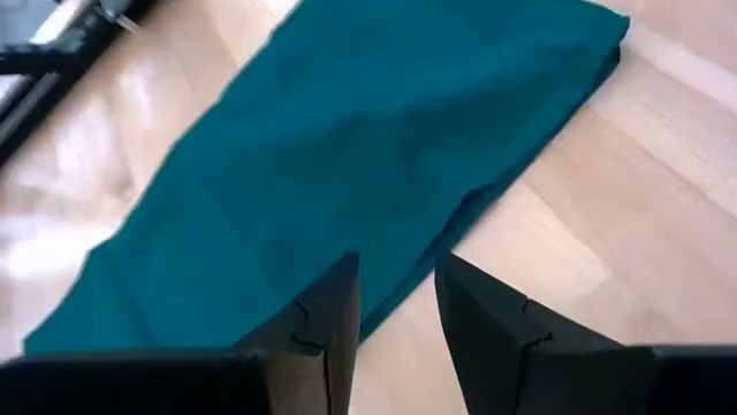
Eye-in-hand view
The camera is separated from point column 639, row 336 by 152 mm.
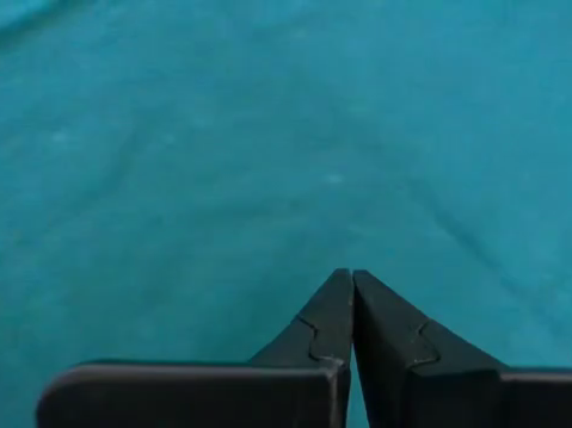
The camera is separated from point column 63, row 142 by 123 mm.
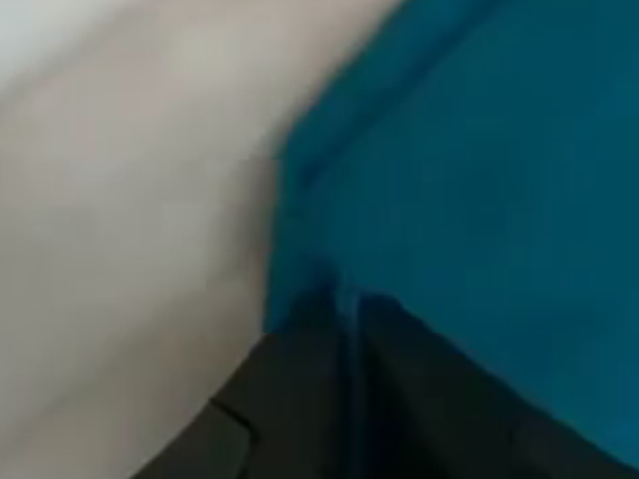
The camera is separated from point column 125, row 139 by 103 mm.
